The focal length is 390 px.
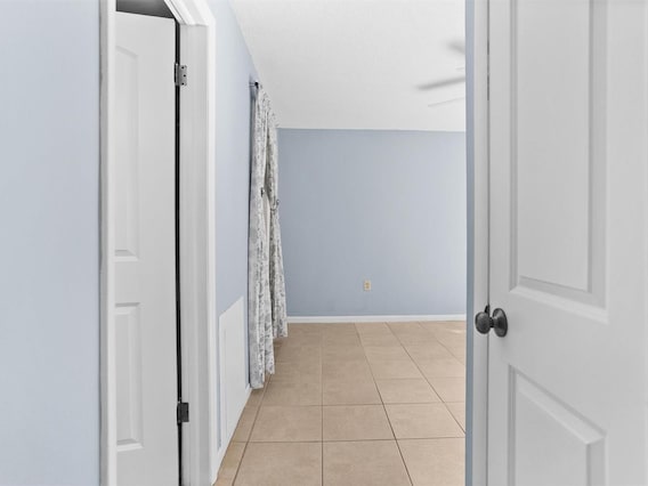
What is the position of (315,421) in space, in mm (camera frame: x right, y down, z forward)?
(-50, 1099, 2390)

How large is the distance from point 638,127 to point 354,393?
2584mm

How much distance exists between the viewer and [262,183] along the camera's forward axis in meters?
3.06

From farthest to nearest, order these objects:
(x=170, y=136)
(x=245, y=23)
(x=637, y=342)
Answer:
1. (x=245, y=23)
2. (x=170, y=136)
3. (x=637, y=342)

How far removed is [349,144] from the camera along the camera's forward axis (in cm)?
504

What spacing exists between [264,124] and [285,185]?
6.32 ft

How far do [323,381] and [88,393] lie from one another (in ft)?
7.69

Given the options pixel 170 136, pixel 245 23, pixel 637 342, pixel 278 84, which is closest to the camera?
pixel 637 342

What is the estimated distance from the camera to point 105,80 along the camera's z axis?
90cm

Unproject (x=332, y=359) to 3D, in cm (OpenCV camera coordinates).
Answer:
(8, 107, 355)

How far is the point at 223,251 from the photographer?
2076 mm

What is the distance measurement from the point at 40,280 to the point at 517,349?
99cm

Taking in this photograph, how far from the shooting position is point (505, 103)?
95 centimetres

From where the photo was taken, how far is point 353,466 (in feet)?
6.31

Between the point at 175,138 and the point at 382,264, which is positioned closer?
the point at 175,138

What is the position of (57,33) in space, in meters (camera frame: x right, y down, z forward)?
(-0.50, -0.40, 0.75)

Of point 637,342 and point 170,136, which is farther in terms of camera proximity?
point 170,136

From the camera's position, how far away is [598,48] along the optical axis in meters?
0.64

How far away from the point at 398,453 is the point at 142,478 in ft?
4.01

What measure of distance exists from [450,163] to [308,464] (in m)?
4.19

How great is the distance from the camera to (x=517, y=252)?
0.91 meters

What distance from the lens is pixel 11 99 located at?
65 centimetres

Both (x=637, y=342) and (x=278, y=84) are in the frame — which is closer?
(x=637, y=342)
